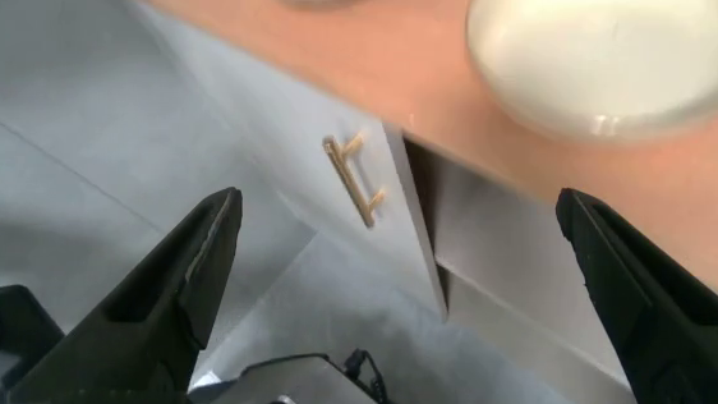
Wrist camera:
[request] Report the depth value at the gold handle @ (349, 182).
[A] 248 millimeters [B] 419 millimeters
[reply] [B] 419 millimeters
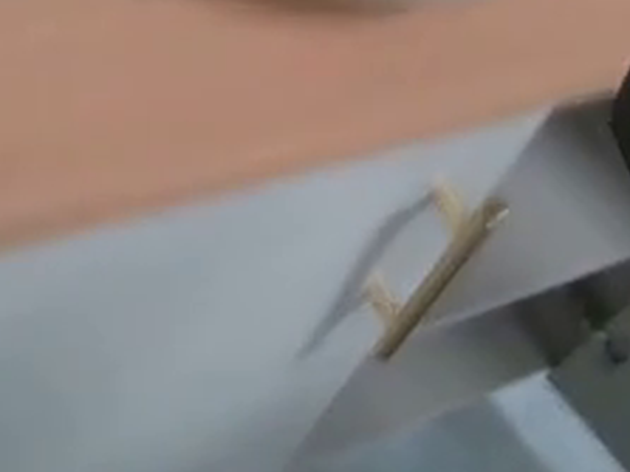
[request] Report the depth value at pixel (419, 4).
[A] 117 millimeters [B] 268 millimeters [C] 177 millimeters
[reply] [B] 268 millimeters
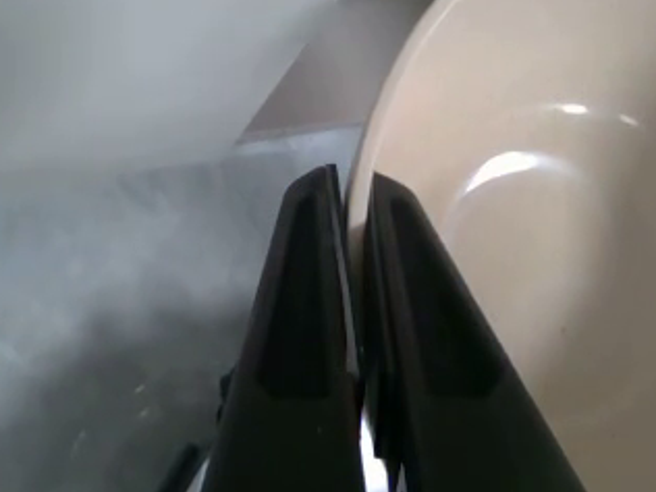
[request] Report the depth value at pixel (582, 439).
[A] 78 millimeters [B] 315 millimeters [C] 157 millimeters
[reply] [C] 157 millimeters
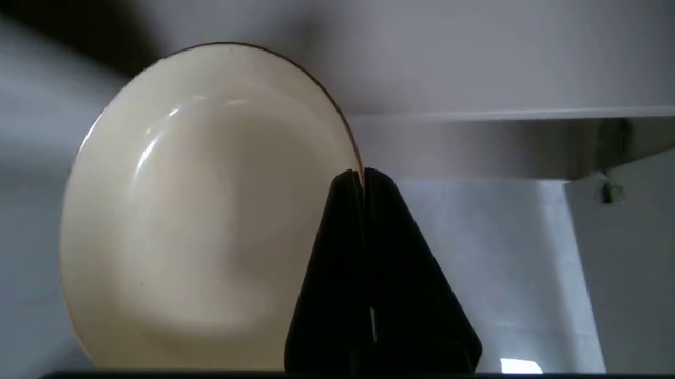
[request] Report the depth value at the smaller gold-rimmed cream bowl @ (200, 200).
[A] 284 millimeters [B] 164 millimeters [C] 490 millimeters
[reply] [B] 164 millimeters
